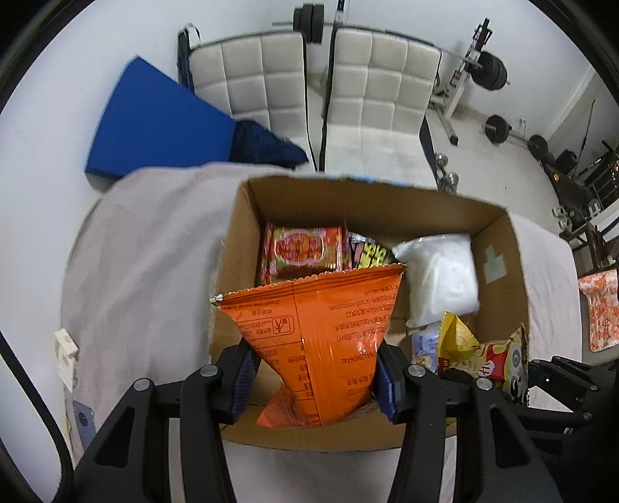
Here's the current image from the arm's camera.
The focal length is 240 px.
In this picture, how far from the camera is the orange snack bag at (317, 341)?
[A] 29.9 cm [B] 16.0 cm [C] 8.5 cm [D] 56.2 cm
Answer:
C
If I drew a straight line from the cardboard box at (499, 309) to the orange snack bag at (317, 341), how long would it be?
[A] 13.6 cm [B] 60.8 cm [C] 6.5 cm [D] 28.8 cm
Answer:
D
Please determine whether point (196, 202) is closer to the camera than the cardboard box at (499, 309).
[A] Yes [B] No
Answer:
B
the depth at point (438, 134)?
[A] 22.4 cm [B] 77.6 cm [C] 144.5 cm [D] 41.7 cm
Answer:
C
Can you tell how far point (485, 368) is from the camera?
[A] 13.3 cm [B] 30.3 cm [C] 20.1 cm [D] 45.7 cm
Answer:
A
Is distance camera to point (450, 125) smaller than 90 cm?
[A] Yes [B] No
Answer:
B
